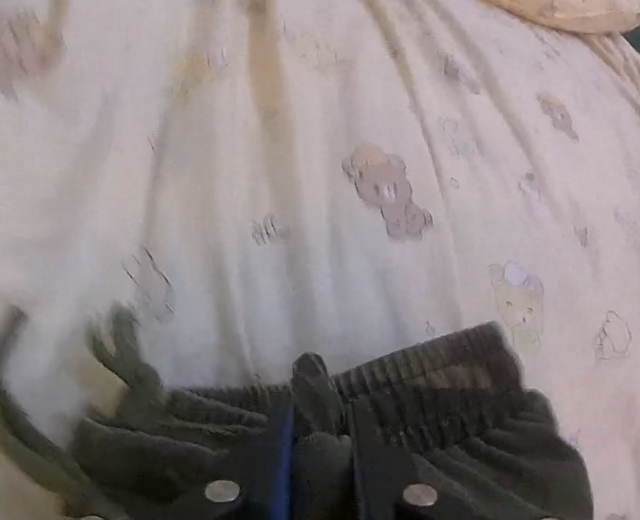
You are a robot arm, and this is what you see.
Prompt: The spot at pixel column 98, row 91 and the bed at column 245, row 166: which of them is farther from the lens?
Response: the bed at column 245, row 166

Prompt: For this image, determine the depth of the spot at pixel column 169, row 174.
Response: approx. 20.7 centimetres

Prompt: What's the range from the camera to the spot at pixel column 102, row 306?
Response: approx. 15.8 centimetres

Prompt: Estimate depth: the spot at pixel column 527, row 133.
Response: approx. 38.3 centimetres

